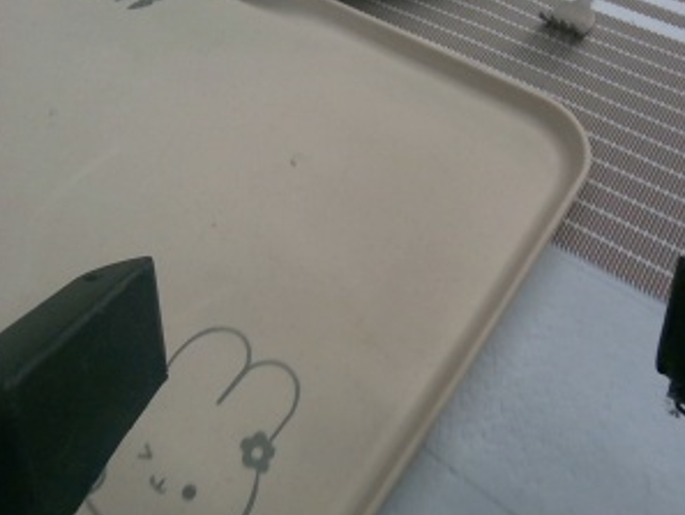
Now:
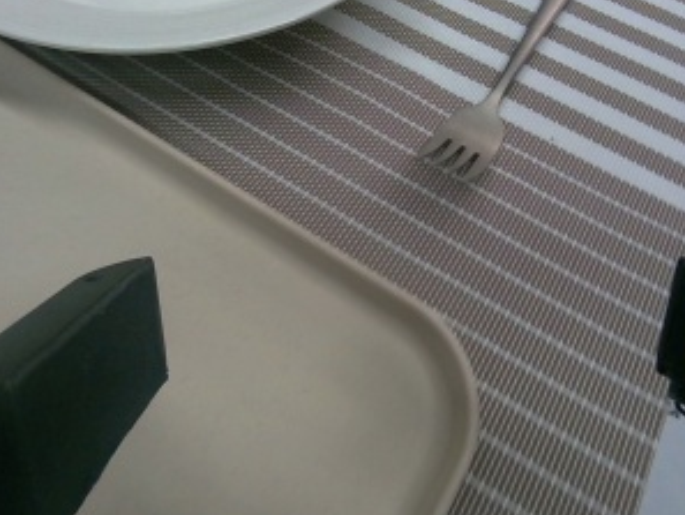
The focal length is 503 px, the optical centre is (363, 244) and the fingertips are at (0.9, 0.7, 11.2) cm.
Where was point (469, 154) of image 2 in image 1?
[570, 30]
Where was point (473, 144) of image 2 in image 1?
[573, 24]
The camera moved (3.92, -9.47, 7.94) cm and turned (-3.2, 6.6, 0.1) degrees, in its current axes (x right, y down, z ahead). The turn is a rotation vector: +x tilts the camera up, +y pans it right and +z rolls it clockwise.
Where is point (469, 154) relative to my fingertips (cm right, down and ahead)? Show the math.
Same point in image 1: (570, 30)
Lens distortion: small
Without the rotation = (570, 30) rotated by (3.2, -6.6, -0.1) degrees = (509, 5)
Shift in y = 5 - 154 = -149 px
Pixels from centre = 5 - 244 = -239 px
Depth = (focal length * move down - pixels from centre * move ahead) / shift = (503 * (-9.47) - (-239) * 7.94) / (-149) = (-4763.41 - (-1897.66)) / (-149) = -2865.75 / (-149) = 19.2 cm
Right of the camera = (x - centre x) * depth / focal length = (469 - 363) * 19.2 / 503 = 4.0 cm
Down from the camera = (y - centre y) * depth / focal length = (154 - 244) * 19.2 / 503 = -3.4 cm
From the fingertips = (right, down, depth) - fingertips = (4.0, -3.4, 19.2) - (0.9, 0.7, 11.2) = (3.1, -4.1, 8.0) cm
Between the fingers? no
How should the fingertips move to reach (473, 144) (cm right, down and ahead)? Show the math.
Same point in image 1: (573, 24)
Lens distortion: small
Without the rotation = (573, 24) rotated by (3.2, -6.6, -0.1) degrees = (512, -1)
Shift in y = -1 - 144 = -145 px
Pixels from centre = -1 - 244 = -245 px
Depth = (focal length * move down - pixels from centre * move ahead) / shift = (503 * (-9.47) - (-245) * 7.94) / (-145) = (-4763.41 - (-1945.3)) / (-145) = -2818.11 / (-145) = 19.4 cm
Right of the camera = (x - centre x) * depth / focal length = (473 - 363) * 19.4 / 503 = 4.2 cm
Down from the camera = (y - centre y) * depth / focal length = (144 - 244) * 19.4 / 503 = -3.9 cm
From the fingertips = (right, down, depth) - fingertips = (4.2, -3.9, 19.4) - (0.9, 0.7, 11.2) = (3.3, -4.6, 8.2) cm
Between the fingers? no
